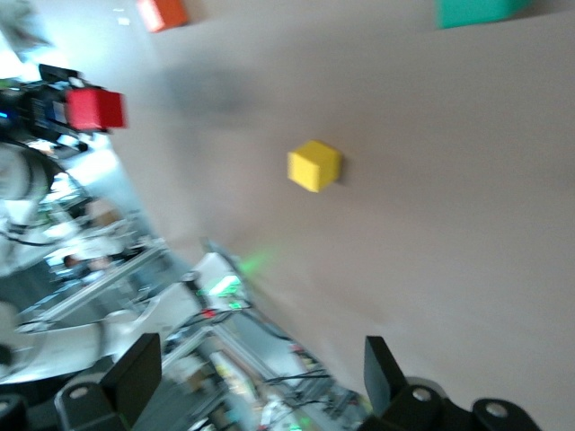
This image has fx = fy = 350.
Give me the range from the camera to the surface at x=464, y=388. 56.4cm
Where in the image do you see a red block, and how far from the camera (in centimetres)? x=93, y=108, 46.6cm
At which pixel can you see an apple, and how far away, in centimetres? not found
